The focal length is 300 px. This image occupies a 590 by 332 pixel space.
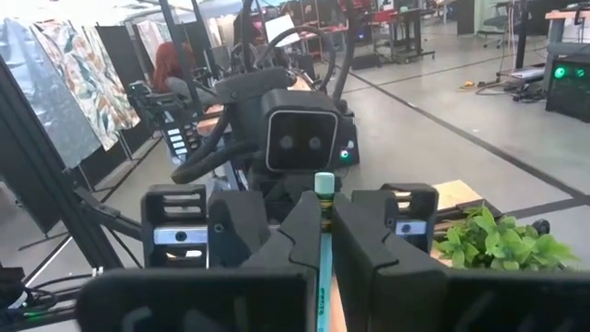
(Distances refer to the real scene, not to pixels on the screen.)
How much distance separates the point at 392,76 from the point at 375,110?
144.4cm

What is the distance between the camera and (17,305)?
57.3cm

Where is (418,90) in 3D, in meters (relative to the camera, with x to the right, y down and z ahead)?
(1.786, -1.057, 4.263)

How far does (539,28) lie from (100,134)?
5089 millimetres

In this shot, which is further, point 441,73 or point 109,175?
point 441,73

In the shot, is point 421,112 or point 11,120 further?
point 421,112

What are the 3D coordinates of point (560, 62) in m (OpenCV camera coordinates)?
(2.367, -0.907, 2.620)

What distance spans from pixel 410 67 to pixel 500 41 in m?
1.409

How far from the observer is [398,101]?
4.111m

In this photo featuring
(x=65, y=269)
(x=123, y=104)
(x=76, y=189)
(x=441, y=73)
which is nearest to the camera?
(x=76, y=189)

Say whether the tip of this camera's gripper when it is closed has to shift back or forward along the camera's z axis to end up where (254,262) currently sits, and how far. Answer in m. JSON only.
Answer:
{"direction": "back", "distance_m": 0.048}

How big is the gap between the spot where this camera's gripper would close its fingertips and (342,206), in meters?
0.016

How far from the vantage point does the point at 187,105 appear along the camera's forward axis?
5.648 feet

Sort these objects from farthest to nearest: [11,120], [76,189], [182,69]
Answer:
[182,69], [76,189], [11,120]

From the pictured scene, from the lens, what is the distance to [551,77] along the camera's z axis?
107.45 inches

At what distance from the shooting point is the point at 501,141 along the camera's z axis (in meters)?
2.507

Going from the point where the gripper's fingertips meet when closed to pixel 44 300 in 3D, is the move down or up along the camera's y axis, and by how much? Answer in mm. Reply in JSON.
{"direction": "down", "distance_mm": 259}

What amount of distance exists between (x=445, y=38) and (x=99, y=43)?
542.1cm

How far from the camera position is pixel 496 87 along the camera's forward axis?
3548 mm

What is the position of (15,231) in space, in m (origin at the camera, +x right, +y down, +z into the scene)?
(-2.639, 0.638, 2.788)

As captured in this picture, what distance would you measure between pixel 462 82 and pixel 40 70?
4927 mm

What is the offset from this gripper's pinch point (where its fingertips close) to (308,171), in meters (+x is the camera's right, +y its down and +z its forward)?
(-0.001, -0.014, 0.099)

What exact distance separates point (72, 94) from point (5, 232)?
1.480 metres

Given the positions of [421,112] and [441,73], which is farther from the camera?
[441,73]

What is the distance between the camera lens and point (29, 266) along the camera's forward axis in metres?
2.235

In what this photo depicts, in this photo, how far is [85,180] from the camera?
3.139 metres

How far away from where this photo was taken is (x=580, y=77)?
8.102 ft
